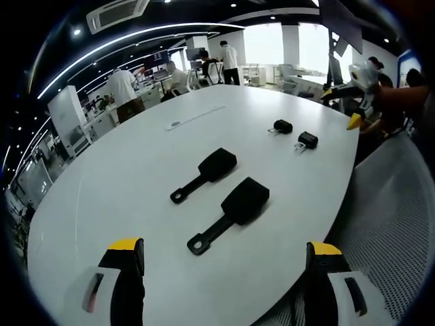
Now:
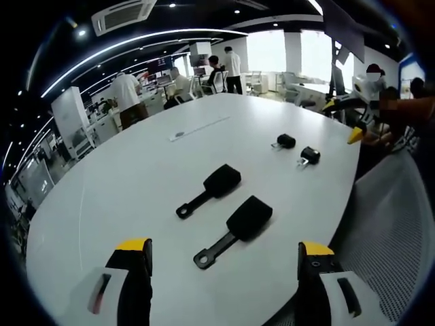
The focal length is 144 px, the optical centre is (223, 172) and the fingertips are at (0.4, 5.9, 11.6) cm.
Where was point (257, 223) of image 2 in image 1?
[254, 206]
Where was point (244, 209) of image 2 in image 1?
[239, 191]
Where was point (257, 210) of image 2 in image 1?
[254, 192]
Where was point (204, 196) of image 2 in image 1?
[199, 180]
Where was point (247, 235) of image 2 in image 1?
[244, 218]
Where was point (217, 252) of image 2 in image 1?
[212, 236]
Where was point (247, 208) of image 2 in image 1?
[243, 190]
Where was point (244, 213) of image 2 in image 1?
[240, 195]
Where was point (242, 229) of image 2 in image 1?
[239, 213]
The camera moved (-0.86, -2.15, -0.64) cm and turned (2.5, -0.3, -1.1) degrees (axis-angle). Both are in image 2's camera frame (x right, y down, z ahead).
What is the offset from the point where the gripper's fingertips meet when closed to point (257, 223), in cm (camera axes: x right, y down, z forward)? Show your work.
In image 1: (254, 206)
Lens distortion: too large to triangulate
Depth ≈ 21.6 cm
Right of the camera ≈ 5.5 cm
Down from the camera ≈ 8.3 cm
Offset = (right, down, depth) − fingertips = (5.5, 8.3, 21.6) − (0.4, 5.9, 11.6) = (5.1, 2.4, 10.0) cm
Between the fingers? no
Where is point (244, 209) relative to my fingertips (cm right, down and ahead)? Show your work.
In image 1: (239, 191)
Lens distortion: too large to triangulate
Depth ≈ 23.5 cm
Right of the camera ≈ 3.5 cm
Down from the camera ≈ 6.3 cm
Offset = (right, down, depth) − fingertips = (3.5, 6.3, 23.5) − (0.4, 5.9, 11.6) = (3.1, 0.4, 11.9) cm
Between the fingers? no
